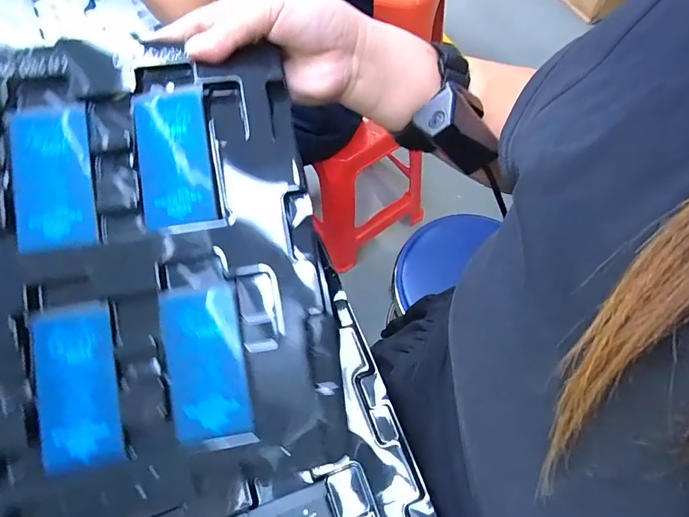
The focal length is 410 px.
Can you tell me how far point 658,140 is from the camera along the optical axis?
0.15 metres

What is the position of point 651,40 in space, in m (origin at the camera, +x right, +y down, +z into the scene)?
(0.122, -0.086, 0.164)

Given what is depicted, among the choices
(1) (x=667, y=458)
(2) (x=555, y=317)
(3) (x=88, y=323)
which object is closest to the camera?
(1) (x=667, y=458)

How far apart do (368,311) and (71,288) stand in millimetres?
1035

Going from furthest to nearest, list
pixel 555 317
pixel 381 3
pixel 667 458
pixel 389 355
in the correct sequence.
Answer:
pixel 381 3 → pixel 389 355 → pixel 555 317 → pixel 667 458

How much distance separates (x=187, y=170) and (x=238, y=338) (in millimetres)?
106

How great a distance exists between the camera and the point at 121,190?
249 millimetres

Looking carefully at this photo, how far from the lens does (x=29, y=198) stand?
0.24 metres

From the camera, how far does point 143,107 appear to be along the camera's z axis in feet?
0.84

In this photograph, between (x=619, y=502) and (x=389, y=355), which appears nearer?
(x=619, y=502)

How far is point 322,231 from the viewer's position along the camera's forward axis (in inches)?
49.87

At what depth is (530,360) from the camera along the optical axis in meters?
0.18

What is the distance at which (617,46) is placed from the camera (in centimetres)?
17.9

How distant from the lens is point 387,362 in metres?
0.44

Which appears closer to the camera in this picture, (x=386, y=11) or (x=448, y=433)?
(x=448, y=433)

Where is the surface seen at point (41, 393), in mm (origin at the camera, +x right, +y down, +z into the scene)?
(-171, 76, 234)

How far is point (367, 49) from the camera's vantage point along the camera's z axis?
0.909 feet

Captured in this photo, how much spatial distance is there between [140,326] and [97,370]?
0.03 m

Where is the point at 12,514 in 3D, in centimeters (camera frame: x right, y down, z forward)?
(-17.8, 13.7, 22.2)

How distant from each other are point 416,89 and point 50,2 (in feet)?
2.74

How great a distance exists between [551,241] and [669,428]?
7.6 centimetres

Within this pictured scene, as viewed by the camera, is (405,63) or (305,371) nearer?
(305,371)

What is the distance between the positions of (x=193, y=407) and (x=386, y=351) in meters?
0.27
